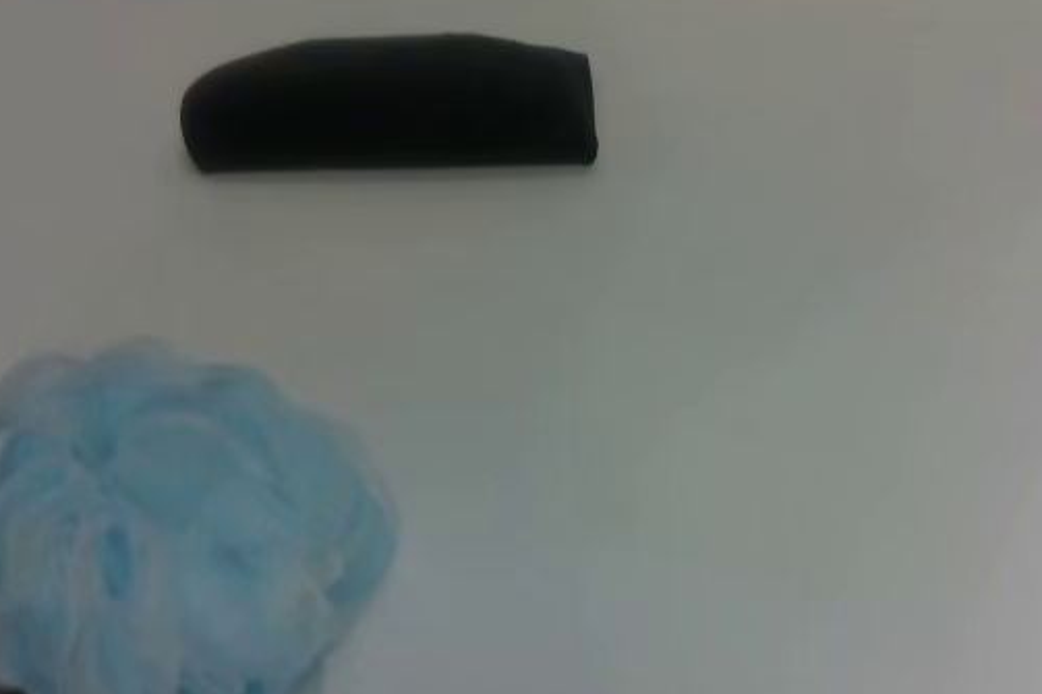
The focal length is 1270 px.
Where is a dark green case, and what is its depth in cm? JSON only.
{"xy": [390, 106], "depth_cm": 52.0}
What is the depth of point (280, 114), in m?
0.52
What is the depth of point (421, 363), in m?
0.48
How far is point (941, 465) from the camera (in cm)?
44.2
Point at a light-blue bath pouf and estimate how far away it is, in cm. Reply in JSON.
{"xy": [162, 562], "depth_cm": 32.1}
